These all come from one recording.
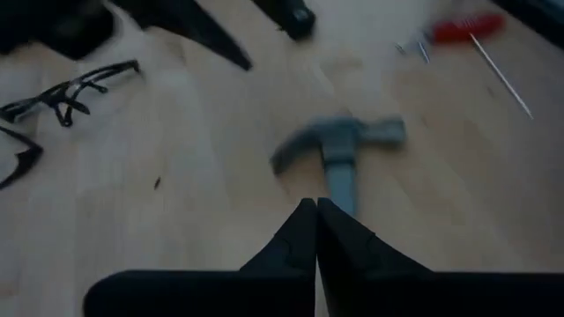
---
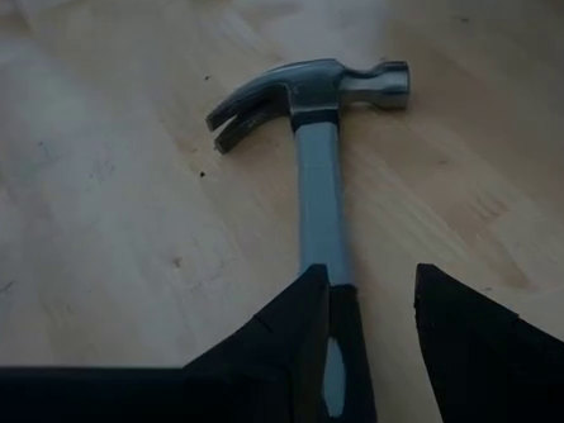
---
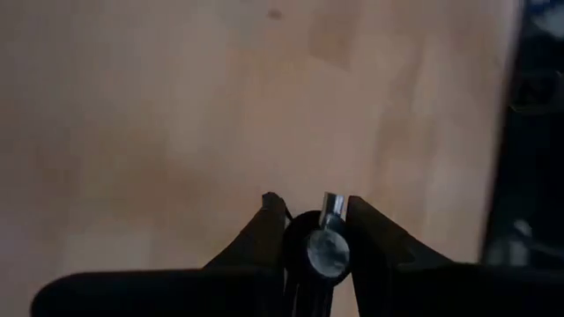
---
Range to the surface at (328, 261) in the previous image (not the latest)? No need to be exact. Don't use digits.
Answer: Sixteen centimetres.
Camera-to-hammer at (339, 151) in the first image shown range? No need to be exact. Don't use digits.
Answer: Twenty-two centimetres.
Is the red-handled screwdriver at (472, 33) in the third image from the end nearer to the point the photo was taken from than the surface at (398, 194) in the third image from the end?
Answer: No.
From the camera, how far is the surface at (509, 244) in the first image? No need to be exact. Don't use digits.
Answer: Nineteen centimetres.
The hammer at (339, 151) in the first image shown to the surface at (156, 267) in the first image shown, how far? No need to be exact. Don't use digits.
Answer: Sixteen centimetres.
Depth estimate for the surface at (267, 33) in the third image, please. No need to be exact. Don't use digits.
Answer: Twenty-one centimetres.
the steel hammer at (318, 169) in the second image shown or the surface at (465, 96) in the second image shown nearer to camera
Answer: The steel hammer at (318, 169) in the second image shown.
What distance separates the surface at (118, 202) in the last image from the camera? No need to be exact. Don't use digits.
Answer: Seventeen centimetres.
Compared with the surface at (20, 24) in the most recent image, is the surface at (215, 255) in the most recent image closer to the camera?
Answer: No.
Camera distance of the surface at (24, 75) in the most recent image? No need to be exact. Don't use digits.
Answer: Fifteen centimetres.
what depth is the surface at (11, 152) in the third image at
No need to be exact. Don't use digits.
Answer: Fifteen centimetres.
